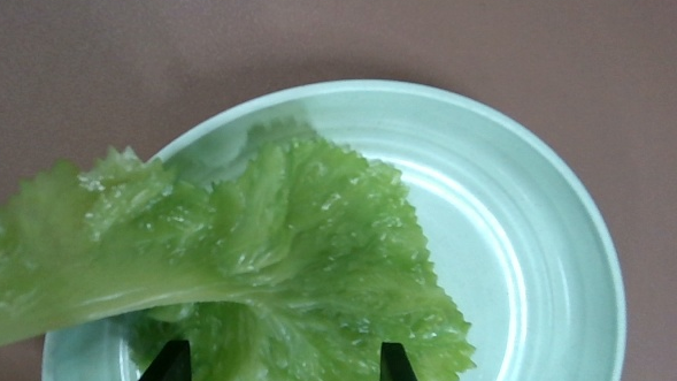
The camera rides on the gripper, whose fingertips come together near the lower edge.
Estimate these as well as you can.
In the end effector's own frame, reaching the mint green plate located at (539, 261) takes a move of 9.5 cm right, 4.2 cm up and 0.5 cm forward.
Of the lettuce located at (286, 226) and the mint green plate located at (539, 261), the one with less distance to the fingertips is the lettuce.
